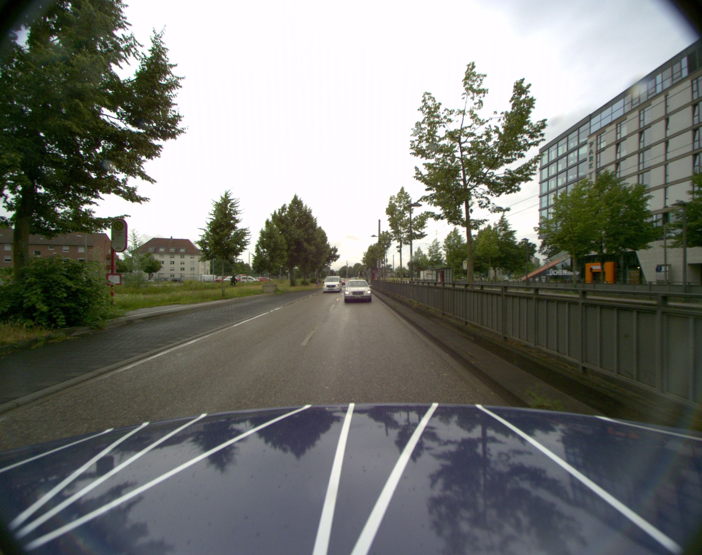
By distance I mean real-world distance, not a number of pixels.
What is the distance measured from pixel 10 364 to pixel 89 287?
3.00 metres

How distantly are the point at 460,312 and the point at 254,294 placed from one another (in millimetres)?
19529

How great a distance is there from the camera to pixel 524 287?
21786 millimetres

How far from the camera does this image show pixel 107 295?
854 cm

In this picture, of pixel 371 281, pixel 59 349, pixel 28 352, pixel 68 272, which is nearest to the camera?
pixel 28 352

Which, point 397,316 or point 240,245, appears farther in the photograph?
point 240,245

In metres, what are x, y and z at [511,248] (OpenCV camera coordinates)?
(28.14, -5.68, 43.65)

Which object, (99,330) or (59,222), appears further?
(59,222)

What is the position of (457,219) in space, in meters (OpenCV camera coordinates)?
(2.98, -1.71, 7.00)

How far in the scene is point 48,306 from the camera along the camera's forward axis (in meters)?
6.25

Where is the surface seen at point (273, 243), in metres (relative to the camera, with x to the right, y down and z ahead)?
(-8.19, -3.76, 25.52)

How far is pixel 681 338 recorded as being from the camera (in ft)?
19.7

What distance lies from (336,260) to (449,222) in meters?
58.6

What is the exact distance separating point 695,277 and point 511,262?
19014 millimetres

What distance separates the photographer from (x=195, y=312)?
11.3 meters

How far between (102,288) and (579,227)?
75.7 feet

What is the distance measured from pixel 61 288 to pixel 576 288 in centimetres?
2408

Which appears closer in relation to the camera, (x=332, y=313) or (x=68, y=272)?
(x=68, y=272)

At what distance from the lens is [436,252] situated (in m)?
45.9

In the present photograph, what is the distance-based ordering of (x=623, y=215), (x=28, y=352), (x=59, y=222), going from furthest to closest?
(x=623, y=215) → (x=59, y=222) → (x=28, y=352)

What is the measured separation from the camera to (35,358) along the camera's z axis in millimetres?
5026

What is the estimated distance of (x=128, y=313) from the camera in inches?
420

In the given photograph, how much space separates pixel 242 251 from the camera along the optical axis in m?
16.7
